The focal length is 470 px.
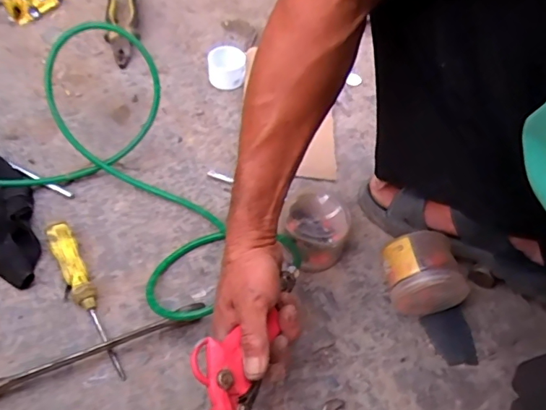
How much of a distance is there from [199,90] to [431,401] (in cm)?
55.0

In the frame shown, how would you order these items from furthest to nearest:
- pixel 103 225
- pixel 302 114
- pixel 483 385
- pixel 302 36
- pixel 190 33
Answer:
pixel 190 33
pixel 103 225
pixel 483 385
pixel 302 114
pixel 302 36

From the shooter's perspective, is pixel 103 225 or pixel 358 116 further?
pixel 358 116

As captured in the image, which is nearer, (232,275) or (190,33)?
(232,275)

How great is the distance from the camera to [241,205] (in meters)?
0.42

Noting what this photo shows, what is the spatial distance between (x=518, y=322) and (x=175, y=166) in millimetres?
487

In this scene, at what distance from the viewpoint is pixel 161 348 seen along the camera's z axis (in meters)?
0.52

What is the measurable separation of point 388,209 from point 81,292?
39.0cm

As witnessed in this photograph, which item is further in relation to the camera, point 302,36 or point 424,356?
point 424,356

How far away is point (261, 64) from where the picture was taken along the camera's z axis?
398 millimetres

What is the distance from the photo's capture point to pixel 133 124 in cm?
70.4

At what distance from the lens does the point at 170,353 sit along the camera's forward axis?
0.51 metres

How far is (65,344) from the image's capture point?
51.0 centimetres

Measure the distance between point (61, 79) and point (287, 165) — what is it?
0.52 metres

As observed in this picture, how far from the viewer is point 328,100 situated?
0.42 m

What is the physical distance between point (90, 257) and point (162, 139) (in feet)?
0.69

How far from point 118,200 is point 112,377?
0.23m

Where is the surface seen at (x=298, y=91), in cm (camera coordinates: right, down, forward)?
(2.1, -9.5, 39.5)

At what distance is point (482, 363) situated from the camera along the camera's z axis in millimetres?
547

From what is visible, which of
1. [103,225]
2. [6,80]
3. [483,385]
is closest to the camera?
[483,385]

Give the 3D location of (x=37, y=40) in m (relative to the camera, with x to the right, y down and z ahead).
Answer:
(-0.408, -0.283, 0.807)

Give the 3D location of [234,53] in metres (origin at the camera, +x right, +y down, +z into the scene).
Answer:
(-0.063, -0.244, 0.758)

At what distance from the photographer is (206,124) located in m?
0.72
